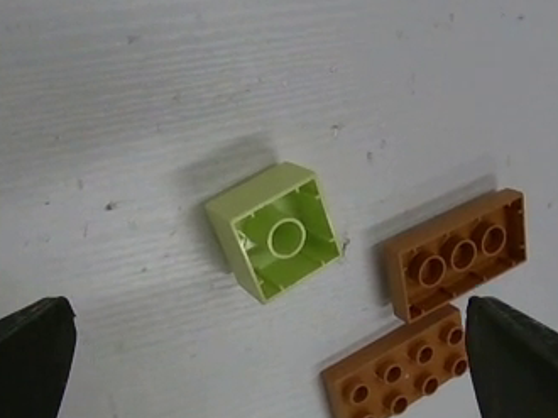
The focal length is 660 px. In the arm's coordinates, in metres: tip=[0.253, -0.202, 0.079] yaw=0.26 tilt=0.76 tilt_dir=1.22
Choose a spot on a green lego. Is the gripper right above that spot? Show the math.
Green lego: at (273, 222)
Where the gripper would land: (166, 237)
Offset right in the picture: about 0.027 m
Offset up in the picture: about 0.006 m
Picture right, in the arm's axes = (cos(yaw), sin(yaw)) = (cos(0.26), sin(0.26)) = (0.966, 0.257)
Picture up, in the arm's axes = (-sin(yaw), cos(yaw)) = (-0.257, 0.966)
Move = offset right * picture right + offset up * picture up = 0.027 * (0.966, 0.257) + 0.006 * (-0.257, 0.966) = (0.025, 0.013) m
New position = tip + move = (0.253, -0.202) + (0.025, 0.013) = (0.278, -0.189) m
Length of the move = sqrt(0.025^2 + 0.013^2) = 0.028 m
Lined up (within 0.02 m)? 0.028 >= 0.02, so no
